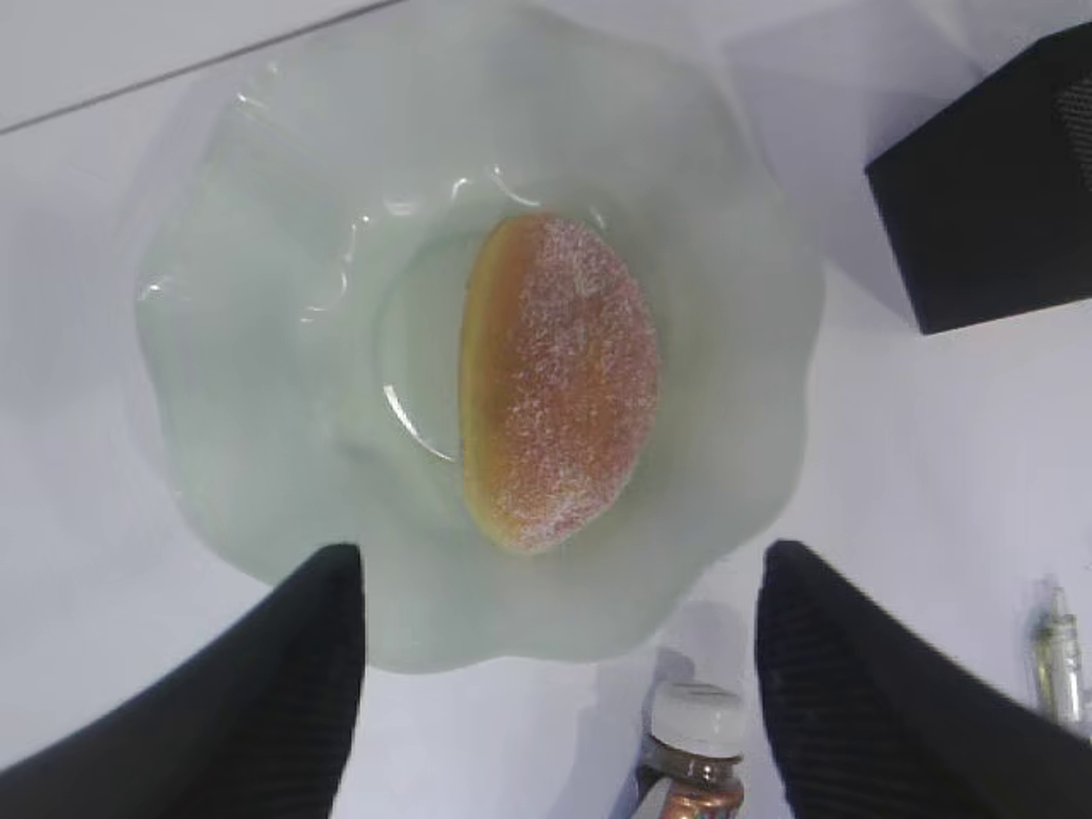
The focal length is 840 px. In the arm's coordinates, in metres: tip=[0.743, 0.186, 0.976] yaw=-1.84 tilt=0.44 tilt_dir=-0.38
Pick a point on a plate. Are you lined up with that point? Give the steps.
Plate: pixel (222, 306)
Going straight down, the gripper lands at: (533, 512)
Error right in the picture: about -0.104 m
Error up in the picture: about 0.067 m
Picture right, in the arm's axes = (cos(yaw), sin(yaw)) = (cos(-1.84), sin(-1.84)) = (-0.266, -0.964)
Picture up, in the arm's axes = (-sin(yaw), cos(yaw)) = (0.964, -0.266)
Move = error right * picture right + error up * picture up = -0.104 * (-0.266, -0.964) + 0.067 * (0.964, -0.266) = (0.092, 0.082) m
Target = tip + move = (0.743, 0.186) + (0.092, 0.082) = (0.835, 0.268) m
Length of the move = sqrt(0.092^2 + 0.082^2) = 0.123 m
Lined up (within 0.02 m)? 0.123 >= 0.02, so no
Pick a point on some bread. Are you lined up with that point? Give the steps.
Bread: pixel (560, 377)
Going straight down, the gripper lands at: (533, 512)
Error right in the picture: about 0.007 m
Error up in the picture: about 0.042 m
Picture right, in the arm's axes = (cos(yaw), sin(yaw)) = (cos(-1.84), sin(-1.84)) = (-0.266, -0.964)
Picture up, in the arm's axes = (-sin(yaw), cos(yaw)) = (0.964, -0.266)
Move = error right * picture right + error up * picture up = 0.007 * (-0.266, -0.964) + 0.042 * (0.964, -0.266) = (0.039, -0.018) m
Target = tip + move = (0.743, 0.186) + (0.039, -0.018) = (0.782, 0.168) m
Length of the move = sqrt(0.039^2 + (-0.018)^2) = 0.043 m
Lined up (within 0.02 m)? 0.043 >= 0.02, so no
